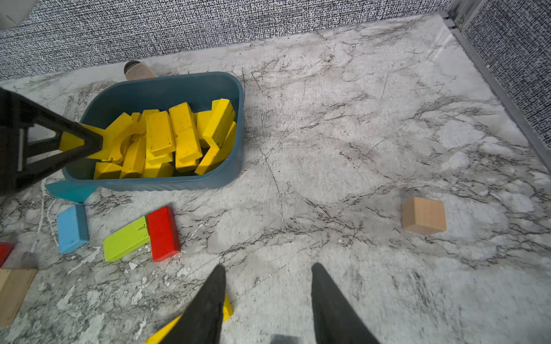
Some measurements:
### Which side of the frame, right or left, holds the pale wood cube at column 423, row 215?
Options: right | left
right

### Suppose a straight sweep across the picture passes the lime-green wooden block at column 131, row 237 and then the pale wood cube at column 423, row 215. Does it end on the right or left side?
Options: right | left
right

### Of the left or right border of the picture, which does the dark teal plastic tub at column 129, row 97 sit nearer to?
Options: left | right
left

